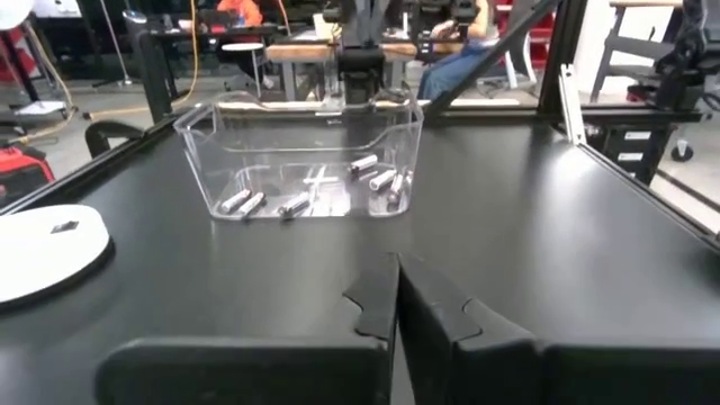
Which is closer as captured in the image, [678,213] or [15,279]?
[15,279]

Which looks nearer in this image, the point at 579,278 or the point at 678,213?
the point at 579,278

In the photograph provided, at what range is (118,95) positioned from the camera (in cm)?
504.5

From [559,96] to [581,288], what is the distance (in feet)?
1.692

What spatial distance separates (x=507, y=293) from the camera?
1.017ft

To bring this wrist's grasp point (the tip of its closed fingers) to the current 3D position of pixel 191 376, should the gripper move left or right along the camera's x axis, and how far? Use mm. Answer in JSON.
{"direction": "left", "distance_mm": 27}

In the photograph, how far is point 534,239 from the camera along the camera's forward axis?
379mm

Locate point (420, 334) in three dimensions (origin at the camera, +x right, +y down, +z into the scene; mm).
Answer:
(12, 28, 78)

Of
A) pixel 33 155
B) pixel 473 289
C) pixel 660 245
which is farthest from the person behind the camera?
pixel 33 155

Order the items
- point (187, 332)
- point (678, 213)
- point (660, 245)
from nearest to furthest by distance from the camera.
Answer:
point (187, 332), point (660, 245), point (678, 213)

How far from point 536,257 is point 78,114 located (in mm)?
5568

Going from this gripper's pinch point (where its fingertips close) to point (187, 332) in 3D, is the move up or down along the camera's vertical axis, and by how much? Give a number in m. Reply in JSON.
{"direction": "down", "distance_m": 0.079}

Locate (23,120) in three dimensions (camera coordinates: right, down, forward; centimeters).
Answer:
(-389.6, -98.0, 412.8)

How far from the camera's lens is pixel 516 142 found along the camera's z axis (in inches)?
24.58

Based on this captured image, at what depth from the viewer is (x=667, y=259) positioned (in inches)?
13.60

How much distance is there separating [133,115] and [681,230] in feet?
16.587

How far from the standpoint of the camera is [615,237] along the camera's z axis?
376 mm

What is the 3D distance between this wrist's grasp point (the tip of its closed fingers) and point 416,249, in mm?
263

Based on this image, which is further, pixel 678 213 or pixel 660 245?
pixel 678 213

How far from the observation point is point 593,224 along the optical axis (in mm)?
401

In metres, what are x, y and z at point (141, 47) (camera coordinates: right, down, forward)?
(-1.557, -1.112, 2.526)

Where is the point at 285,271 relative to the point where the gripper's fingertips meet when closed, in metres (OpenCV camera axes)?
(-0.084, 0.042, 0.232)

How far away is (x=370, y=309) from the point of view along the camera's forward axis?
0.068 m

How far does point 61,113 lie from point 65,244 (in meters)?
5.423

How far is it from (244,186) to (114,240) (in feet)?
0.493

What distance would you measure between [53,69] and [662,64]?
6.705 m

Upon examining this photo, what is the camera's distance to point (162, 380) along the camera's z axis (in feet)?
0.114
